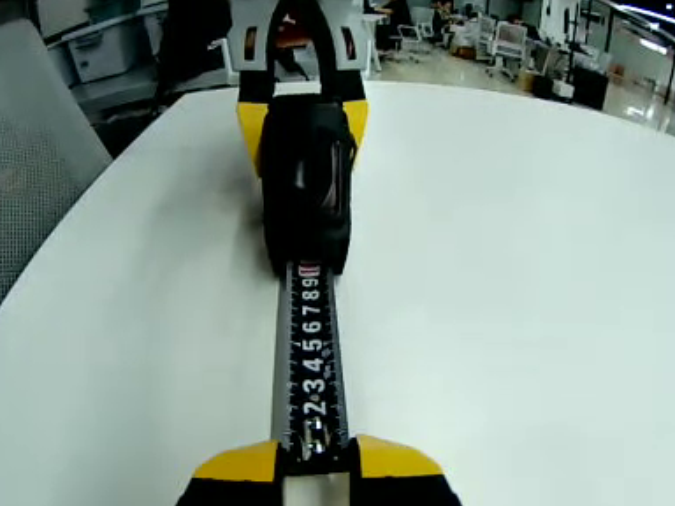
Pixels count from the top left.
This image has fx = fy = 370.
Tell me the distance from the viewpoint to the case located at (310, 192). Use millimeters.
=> Around 176 millimeters.
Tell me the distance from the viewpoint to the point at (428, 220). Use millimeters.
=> Around 253 millimeters.
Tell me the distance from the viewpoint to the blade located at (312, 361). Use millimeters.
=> Around 142 millimeters.
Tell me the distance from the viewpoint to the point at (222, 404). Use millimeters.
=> Around 143 millimeters.
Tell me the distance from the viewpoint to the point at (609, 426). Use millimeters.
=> Around 128 millimeters.
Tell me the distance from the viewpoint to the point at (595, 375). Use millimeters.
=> Around 152 millimeters.
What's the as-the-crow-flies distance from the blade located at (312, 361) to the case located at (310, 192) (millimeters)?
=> Around 79 millimeters.
